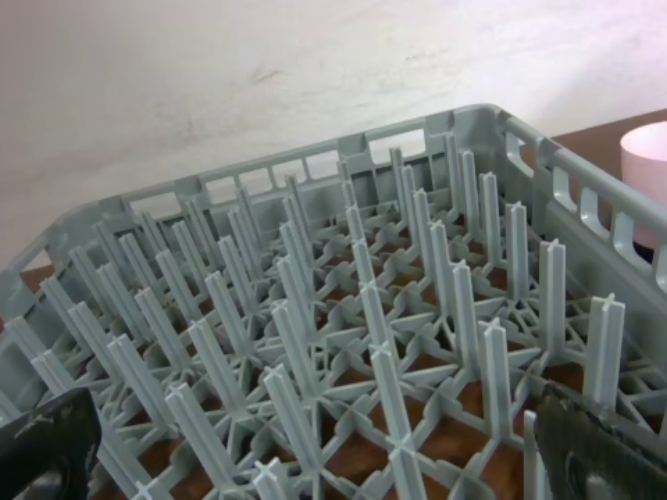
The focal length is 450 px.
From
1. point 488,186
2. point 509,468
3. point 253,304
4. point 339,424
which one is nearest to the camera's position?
point 509,468

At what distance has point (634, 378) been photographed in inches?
10.12

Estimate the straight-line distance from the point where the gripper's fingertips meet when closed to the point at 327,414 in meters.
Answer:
0.211

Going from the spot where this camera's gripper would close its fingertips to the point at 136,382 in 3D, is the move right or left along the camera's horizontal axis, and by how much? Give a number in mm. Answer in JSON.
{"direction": "left", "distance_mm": 124}

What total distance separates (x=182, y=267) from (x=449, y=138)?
0.317m

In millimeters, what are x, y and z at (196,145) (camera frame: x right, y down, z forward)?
(-178, -136, 582)

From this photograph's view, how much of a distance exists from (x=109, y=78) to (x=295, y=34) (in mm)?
232

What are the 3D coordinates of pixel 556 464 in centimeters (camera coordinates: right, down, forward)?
(4.4, 4.2, 8.9)

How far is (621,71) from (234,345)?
1.902 feet

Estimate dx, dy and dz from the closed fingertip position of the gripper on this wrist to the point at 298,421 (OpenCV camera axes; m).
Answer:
(-0.015, 0.055, 0.137)

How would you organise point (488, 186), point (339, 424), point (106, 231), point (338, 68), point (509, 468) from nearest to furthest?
point (509, 468) < point (339, 424) < point (488, 186) < point (106, 231) < point (338, 68)

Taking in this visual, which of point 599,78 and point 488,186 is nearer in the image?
point 488,186

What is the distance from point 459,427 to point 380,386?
0.075 meters

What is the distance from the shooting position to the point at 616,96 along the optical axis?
0.590 metres

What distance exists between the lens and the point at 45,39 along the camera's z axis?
0.514 metres

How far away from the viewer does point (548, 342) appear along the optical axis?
287 mm

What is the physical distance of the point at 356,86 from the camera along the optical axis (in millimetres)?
560

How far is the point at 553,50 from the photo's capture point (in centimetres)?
55.6

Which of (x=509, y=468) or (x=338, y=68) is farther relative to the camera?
(x=338, y=68)

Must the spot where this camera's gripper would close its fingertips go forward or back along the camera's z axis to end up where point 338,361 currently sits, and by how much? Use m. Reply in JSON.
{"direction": "forward", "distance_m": 0.222}

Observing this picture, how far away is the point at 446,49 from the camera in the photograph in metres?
0.547

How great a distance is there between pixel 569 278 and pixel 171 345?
1.012 feet

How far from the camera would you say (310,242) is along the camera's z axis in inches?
19.21

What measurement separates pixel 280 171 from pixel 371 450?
355 mm

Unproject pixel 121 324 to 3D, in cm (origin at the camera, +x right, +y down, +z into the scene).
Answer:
(-20.2, 7.1, 42.2)

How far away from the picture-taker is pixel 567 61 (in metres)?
0.564
